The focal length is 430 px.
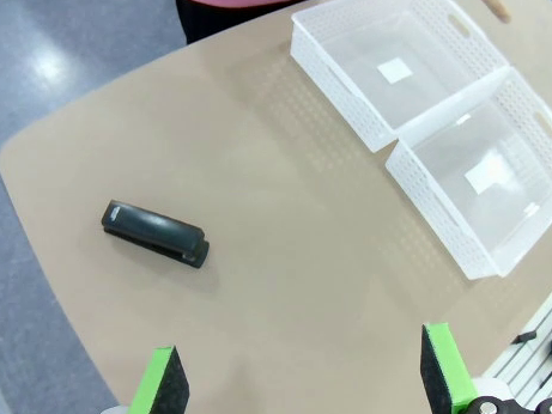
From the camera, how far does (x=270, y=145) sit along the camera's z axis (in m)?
0.55

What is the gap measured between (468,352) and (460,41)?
0.49 metres

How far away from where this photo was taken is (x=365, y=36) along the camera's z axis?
65.1 centimetres

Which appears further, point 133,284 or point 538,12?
point 538,12

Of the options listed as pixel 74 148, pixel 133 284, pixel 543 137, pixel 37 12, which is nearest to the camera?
pixel 133 284

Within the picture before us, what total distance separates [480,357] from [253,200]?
14.05 inches

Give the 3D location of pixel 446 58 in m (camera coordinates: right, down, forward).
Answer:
(0.288, -0.254, 0.671)

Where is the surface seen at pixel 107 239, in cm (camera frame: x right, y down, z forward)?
(-19.3, 3.7, 47.1)

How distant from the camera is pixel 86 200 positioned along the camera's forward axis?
0.48 metres

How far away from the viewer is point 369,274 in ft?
1.68

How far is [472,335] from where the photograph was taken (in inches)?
20.00

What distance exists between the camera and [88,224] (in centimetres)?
47.3

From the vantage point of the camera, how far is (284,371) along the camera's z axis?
455 millimetres

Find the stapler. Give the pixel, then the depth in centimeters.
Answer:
(156, 232), 43.1 centimeters

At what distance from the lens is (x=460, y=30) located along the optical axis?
0.64m

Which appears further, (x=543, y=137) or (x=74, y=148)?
(x=543, y=137)

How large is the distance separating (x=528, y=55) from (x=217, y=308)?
0.76 metres

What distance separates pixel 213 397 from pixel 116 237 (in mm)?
210
